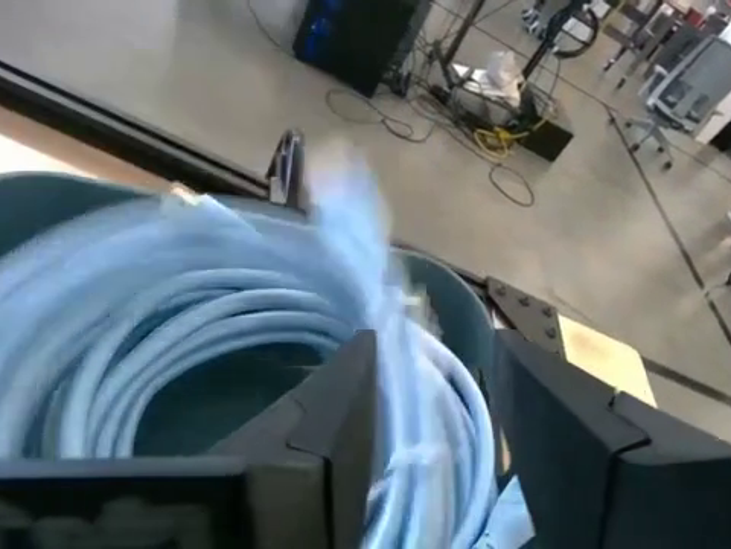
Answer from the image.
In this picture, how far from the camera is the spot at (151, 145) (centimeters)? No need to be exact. Around 31 centimeters.
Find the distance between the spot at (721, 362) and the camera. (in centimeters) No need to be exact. Around 226 centimeters.
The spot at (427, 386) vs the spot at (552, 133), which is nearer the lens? The spot at (427, 386).
